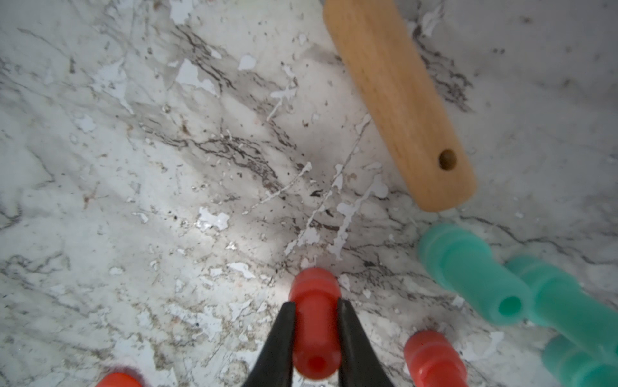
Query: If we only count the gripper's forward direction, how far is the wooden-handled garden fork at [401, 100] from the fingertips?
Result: 1.5 cm
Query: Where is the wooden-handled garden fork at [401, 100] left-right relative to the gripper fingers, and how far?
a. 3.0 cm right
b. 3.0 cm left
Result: a. 3.0 cm right
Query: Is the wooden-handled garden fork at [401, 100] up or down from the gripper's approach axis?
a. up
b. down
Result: a. up
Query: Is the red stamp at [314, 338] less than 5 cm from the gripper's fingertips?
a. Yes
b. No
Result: a. Yes
